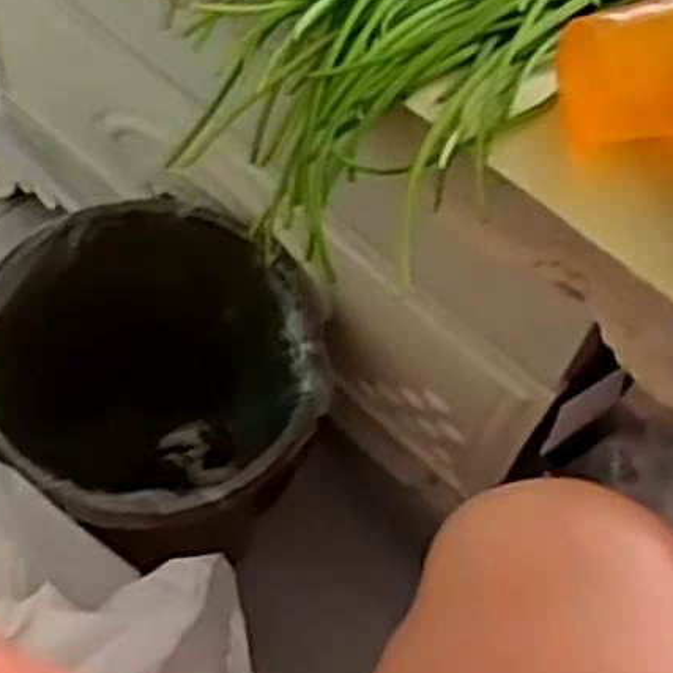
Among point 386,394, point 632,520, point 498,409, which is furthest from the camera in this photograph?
point 386,394

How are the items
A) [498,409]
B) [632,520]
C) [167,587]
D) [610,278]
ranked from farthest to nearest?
[498,409], [167,587], [610,278], [632,520]

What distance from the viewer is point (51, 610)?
565 mm

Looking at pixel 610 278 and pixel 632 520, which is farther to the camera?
pixel 610 278

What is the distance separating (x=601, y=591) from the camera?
43.8 cm

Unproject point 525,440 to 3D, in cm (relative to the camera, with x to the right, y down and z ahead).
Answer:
(11.6, 6.4, 70.8)

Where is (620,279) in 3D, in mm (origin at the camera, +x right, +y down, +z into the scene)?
(130, -26, 525)

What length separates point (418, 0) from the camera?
576 millimetres

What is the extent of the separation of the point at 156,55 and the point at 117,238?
5.57 inches

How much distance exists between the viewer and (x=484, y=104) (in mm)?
546

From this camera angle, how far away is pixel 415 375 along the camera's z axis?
76.1cm

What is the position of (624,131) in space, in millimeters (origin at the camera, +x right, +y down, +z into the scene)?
(136, -97, 538)

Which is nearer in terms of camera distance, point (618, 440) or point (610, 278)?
point (610, 278)

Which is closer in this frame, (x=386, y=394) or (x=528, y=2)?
(x=528, y=2)

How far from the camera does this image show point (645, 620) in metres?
0.432

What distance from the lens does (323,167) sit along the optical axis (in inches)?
21.70

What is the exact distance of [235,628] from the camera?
0.652m

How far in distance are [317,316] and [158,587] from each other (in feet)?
0.740

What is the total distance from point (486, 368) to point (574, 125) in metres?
0.186

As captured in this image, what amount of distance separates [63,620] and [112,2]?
1.478 ft

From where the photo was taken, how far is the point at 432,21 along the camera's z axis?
1.830 ft

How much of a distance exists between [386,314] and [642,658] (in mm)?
364

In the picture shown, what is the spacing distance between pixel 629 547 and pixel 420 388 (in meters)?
0.318
